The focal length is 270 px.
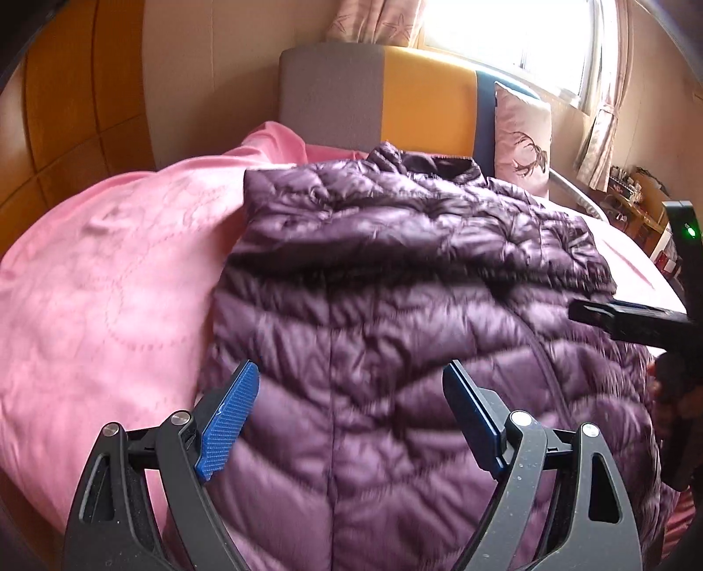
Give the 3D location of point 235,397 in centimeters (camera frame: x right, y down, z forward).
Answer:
(-4.2, 3.7, 8.7)

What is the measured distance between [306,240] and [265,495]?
0.160 m

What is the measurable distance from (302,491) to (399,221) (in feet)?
0.635

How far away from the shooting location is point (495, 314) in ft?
0.577

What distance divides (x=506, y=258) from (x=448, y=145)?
0.916 metres

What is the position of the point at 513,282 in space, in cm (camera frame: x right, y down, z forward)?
(14.9, -1.2, 21.2)

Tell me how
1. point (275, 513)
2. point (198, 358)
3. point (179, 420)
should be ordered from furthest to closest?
point (198, 358), point (275, 513), point (179, 420)

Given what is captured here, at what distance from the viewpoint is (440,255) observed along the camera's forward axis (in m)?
0.194

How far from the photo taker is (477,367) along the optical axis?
14.2 cm

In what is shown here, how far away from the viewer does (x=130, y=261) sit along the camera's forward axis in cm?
22.9

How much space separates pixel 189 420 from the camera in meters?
0.066

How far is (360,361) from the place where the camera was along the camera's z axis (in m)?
0.146

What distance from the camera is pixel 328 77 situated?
0.740 meters

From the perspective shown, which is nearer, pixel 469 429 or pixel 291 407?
pixel 469 429

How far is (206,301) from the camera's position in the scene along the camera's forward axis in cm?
19.2

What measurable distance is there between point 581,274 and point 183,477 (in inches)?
13.84

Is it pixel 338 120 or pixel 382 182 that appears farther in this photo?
pixel 338 120

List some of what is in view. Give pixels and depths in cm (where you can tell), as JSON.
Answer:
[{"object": "bed", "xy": [110, 286]}, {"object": "purple jacket", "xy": [396, 272], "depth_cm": 19.5}]
